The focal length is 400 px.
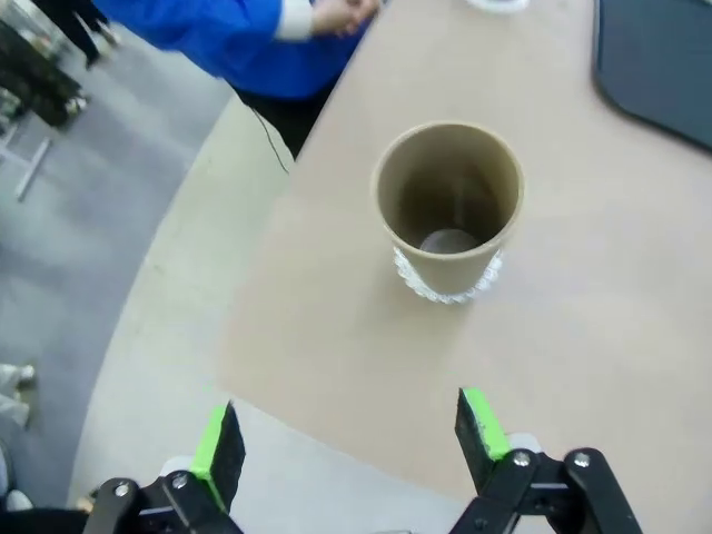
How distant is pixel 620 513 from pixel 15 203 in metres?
3.146

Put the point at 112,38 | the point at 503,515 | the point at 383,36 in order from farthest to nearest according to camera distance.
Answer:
the point at 112,38, the point at 383,36, the point at 503,515

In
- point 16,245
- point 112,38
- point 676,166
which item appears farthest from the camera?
point 112,38

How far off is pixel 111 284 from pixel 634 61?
194.3cm

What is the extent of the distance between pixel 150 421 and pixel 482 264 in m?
1.585

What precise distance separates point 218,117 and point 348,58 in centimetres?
125.1

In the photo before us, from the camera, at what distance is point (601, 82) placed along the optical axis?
36.1cm

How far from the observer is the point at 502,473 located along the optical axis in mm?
87

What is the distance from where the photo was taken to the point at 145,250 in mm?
1612

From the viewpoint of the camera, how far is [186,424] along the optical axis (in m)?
1.366

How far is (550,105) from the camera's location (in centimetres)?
38.2

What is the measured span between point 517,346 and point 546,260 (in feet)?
0.275

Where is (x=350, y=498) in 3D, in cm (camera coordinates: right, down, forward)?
(-0.7, 74.3, 117.8)

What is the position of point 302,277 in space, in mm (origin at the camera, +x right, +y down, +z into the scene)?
(-50, 6, 399)

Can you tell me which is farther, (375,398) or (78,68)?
(78,68)

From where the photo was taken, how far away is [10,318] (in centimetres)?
178.5

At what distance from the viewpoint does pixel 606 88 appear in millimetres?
358

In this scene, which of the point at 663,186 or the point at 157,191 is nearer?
the point at 663,186

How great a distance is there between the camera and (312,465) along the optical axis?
1236mm

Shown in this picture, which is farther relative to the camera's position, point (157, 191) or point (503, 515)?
point (157, 191)

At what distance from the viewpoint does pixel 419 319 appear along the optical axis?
361 millimetres

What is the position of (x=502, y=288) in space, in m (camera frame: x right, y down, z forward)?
(0.135, 0.016, 0.350)

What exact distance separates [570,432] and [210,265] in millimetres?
1422
